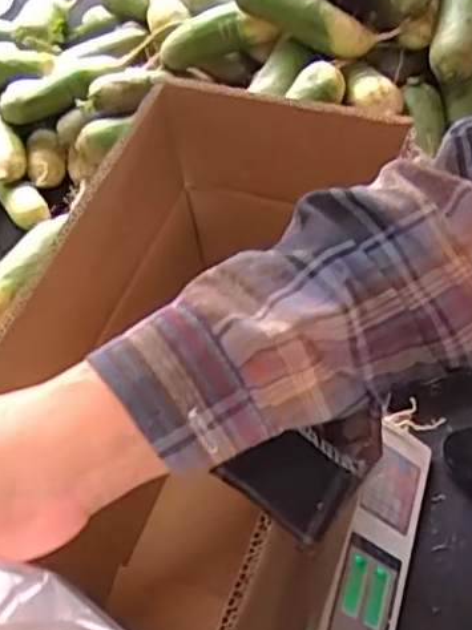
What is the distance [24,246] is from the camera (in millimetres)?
910

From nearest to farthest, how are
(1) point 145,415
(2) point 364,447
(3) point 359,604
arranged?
(1) point 145,415
(2) point 364,447
(3) point 359,604

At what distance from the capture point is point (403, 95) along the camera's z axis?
0.928 meters

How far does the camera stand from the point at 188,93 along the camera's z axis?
0.497 metres

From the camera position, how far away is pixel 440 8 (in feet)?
3.033

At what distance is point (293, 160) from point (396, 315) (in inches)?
10.41

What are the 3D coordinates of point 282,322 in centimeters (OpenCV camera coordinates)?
(1.8, 0.3, 27.7)

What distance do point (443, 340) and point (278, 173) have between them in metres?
0.276

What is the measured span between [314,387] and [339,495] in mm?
72

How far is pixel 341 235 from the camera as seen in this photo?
0.993ft

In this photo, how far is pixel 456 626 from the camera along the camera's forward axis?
2.296 ft

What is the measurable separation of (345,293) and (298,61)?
2.379ft

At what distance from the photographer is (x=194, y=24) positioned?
1.013 m

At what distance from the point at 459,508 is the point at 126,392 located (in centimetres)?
59.5

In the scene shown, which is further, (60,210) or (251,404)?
(60,210)

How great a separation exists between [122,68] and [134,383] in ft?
2.902

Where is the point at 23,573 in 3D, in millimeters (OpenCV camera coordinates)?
(-80, 98, 280)

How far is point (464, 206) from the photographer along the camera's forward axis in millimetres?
298

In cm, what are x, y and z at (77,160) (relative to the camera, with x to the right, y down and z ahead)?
(-21.5, -21.0, 105.5)

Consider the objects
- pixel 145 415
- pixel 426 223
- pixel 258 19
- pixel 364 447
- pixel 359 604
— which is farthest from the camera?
pixel 258 19

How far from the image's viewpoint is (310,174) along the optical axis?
54.2 cm

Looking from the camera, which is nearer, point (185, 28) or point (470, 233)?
point (470, 233)

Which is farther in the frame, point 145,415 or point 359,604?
point 359,604
